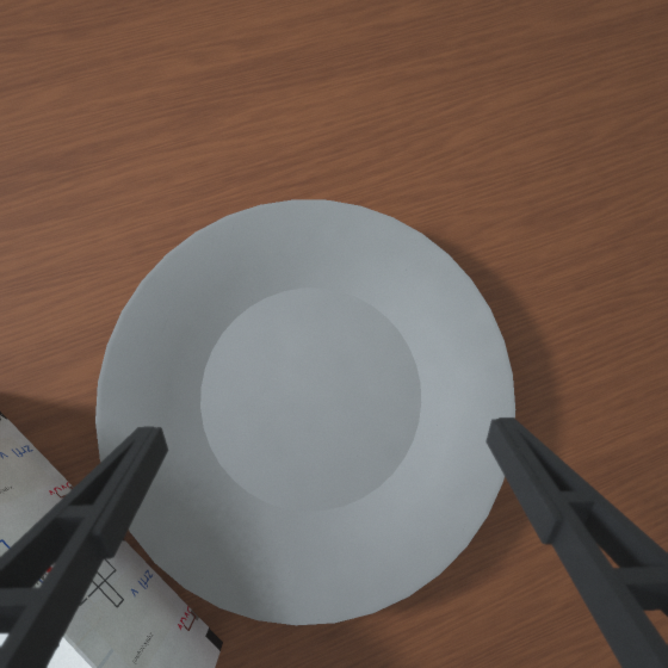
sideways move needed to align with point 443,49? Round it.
About 9 centimeters right, I think.
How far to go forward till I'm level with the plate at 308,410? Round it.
10 centimeters more.
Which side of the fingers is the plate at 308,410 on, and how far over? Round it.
About 1 centimeter left, I think.
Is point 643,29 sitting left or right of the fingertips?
For point 643,29, it's right.
